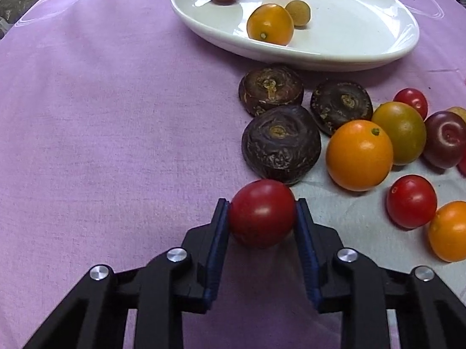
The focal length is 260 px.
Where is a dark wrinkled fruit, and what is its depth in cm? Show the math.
Pixel: (281, 140)
Edge pixels: (254, 171), (310, 115)
Size in the image = √((310 - 254)² + (171 - 115)²) = 79 px
Real size ≈ 4.4 cm
Distance = focal length · real size / size in the image = 260 · 4.4 / 79 = 14.5 cm
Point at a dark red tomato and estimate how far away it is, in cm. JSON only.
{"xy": [260, 216], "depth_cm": 10.4}
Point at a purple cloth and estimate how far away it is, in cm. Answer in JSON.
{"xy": [92, 140], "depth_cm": 14.7}
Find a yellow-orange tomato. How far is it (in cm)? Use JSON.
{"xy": [359, 153], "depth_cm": 11.8}
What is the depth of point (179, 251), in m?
0.079
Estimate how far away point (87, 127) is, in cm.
15.3
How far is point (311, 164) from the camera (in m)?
0.132
